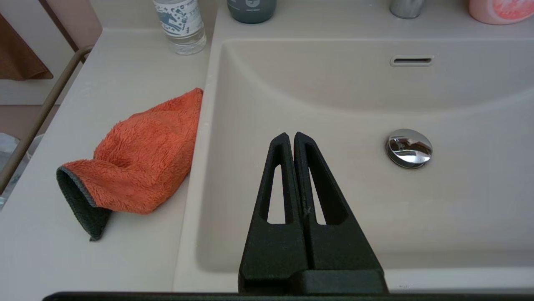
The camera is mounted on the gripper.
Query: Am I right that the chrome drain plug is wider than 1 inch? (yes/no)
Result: yes
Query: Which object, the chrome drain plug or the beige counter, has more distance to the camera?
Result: the beige counter
